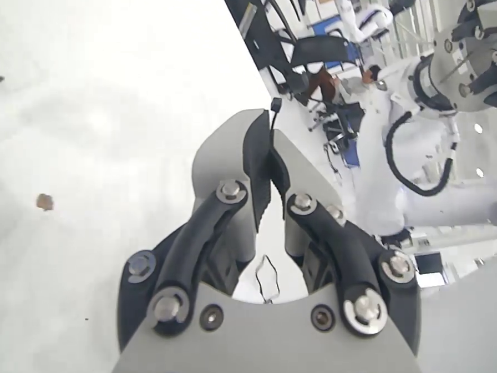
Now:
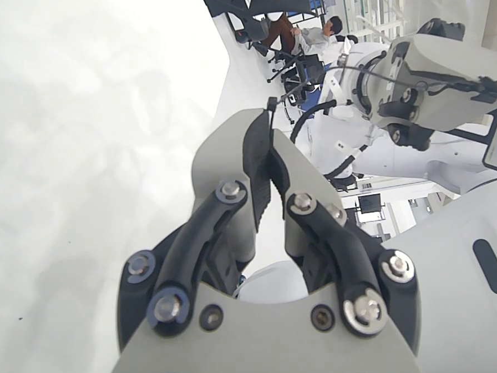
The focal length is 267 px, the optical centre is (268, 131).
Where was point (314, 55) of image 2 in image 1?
[356, 103]
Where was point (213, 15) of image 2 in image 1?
[259, 68]
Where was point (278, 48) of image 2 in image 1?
[318, 97]
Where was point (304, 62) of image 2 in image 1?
[345, 111]
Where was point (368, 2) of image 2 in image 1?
[407, 49]
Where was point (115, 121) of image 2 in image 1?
[177, 153]
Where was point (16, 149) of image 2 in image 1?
[103, 167]
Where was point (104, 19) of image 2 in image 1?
[173, 69]
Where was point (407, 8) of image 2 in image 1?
hidden
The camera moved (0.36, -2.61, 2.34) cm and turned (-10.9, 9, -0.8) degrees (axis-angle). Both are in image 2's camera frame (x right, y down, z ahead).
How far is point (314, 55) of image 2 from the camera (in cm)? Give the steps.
Match in image 1: (356, 103)
Lens distortion: small
With the camera's turn undone = (356, 103) rotated by (10.9, -9, 0.8) degrees = (314, 53)
Parallax in y = 53 − 55 = -2 px, too small to triangulate
Depth ≈ 350.0 cm
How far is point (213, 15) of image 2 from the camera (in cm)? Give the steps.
Match in image 1: (259, 68)
Lens distortion: small
With the camera's turn undone = (259, 68) rotated by (10.9, -9, 0.8) degrees = (216, 9)
Parallax in y = 9 − 15 = -6 px, too small to triangulate
Depth ≈ 117.4 cm
